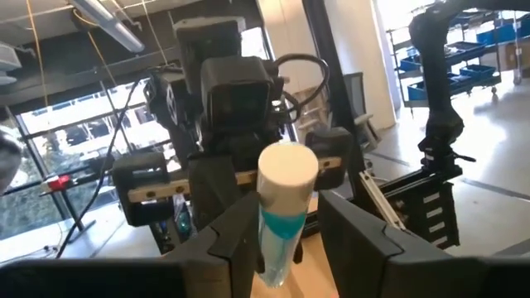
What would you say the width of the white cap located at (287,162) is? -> 2.0cm
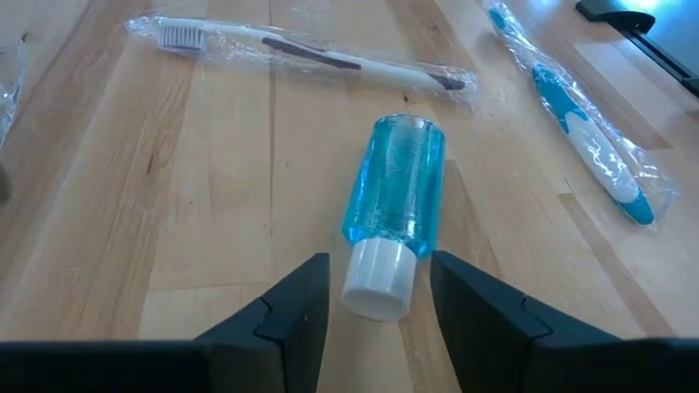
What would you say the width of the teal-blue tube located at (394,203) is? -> 3.4cm
